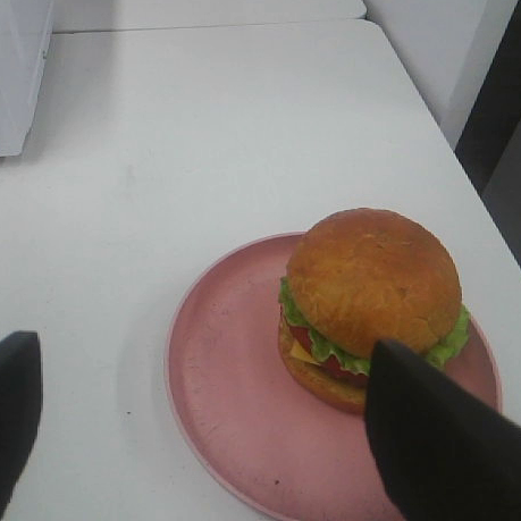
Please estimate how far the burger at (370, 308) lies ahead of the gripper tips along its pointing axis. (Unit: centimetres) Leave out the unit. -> 16.9
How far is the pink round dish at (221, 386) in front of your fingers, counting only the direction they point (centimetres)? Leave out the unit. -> 20.3
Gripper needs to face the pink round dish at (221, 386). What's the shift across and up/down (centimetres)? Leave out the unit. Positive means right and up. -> [1.2, -15.3]
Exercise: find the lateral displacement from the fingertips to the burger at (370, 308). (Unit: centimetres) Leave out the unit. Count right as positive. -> 9.0
